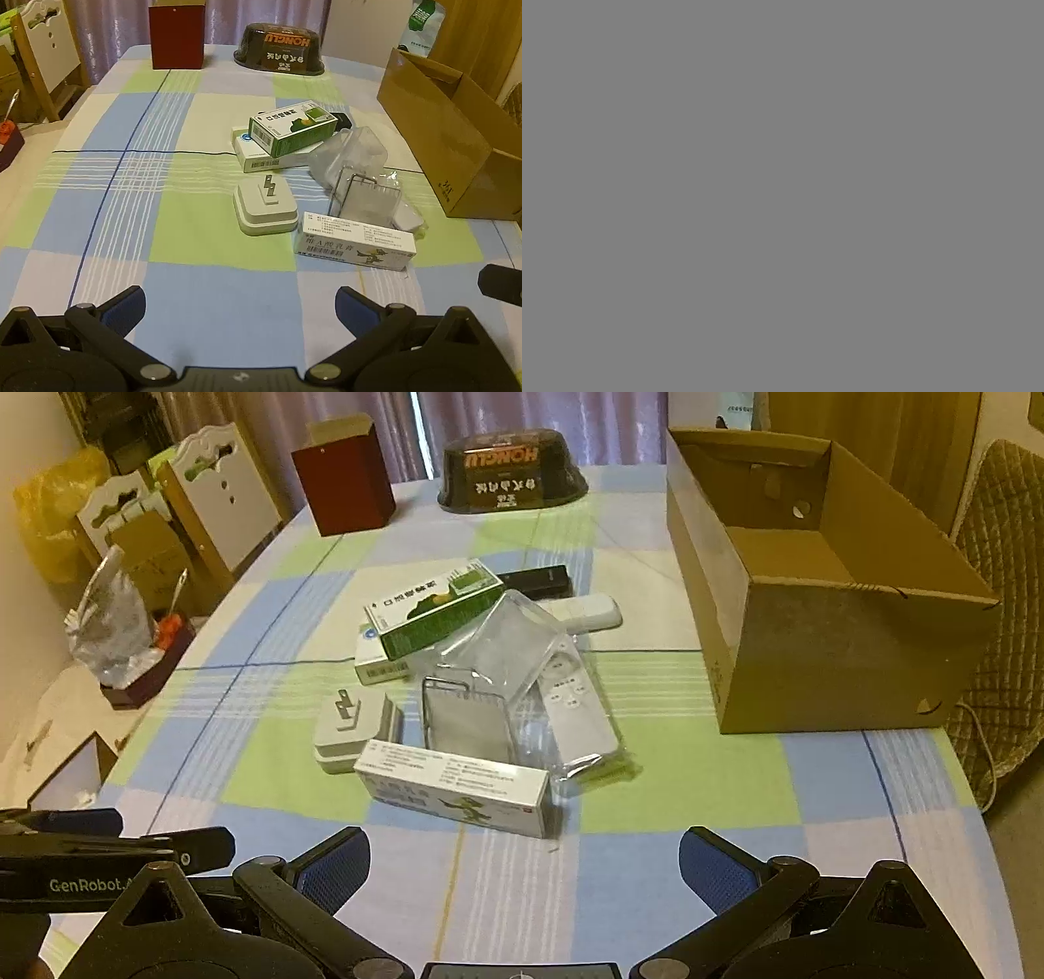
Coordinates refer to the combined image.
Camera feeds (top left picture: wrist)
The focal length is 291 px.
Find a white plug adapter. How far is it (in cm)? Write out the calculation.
Pixel: (265, 205)
Endpoints: (235, 210), (295, 200)
Span in the image = sqrt((295 - 235)^2 + (210 - 200)^2) = 61 px
Real span: about 6.4 cm
Distance from the camera = focal length * real span / span in the image = 291 * 6.4 / 61 = 30.5 cm
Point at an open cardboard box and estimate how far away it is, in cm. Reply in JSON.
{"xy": [457, 141], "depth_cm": 30.8}
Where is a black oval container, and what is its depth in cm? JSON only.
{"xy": [279, 50], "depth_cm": 53.6}
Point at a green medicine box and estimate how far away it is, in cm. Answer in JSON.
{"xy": [292, 127], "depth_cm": 34.4}
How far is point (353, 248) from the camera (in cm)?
26.8
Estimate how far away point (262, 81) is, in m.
0.532
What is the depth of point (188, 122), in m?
0.426
